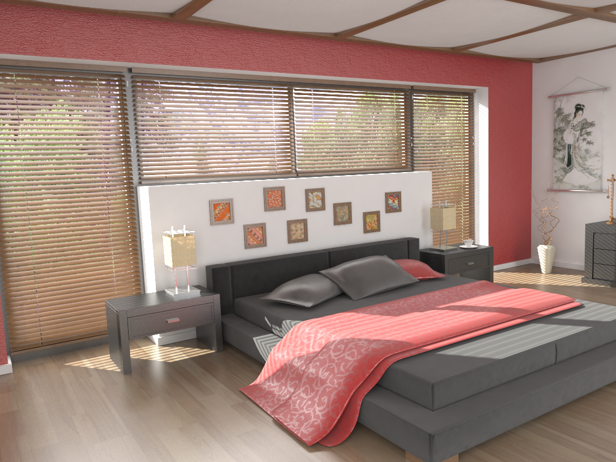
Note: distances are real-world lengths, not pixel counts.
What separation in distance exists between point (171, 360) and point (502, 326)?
7.19 feet

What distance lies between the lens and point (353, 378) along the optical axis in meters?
2.62

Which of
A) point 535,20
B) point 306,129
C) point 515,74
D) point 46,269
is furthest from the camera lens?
point 515,74

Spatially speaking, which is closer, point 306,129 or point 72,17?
point 72,17

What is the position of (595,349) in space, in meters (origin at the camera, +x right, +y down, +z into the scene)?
(1.65, 0.68, 3.06)

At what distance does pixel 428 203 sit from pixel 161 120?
2.76m

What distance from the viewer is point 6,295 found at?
3722 millimetres

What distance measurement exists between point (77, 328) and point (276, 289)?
152 cm

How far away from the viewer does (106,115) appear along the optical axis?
4.04 meters

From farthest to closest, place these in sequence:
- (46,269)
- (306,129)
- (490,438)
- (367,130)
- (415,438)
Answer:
(367,130), (306,129), (46,269), (490,438), (415,438)

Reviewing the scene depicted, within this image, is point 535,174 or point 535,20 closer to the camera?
point 535,20

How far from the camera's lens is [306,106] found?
4900 millimetres

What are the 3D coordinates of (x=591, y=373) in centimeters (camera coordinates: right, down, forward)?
(149, 75, 279)

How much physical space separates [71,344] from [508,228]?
4857mm

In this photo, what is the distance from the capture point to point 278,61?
4.52m

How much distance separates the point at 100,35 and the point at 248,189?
1545 mm

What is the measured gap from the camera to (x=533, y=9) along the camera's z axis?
12.7ft

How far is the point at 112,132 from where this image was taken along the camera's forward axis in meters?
4.02

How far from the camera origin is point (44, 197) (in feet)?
12.5

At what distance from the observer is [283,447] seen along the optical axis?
2.49 meters

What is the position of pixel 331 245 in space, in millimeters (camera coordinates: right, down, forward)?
(216, 128, 4845)

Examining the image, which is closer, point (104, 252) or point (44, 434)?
point (44, 434)

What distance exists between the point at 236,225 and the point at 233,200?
211 millimetres
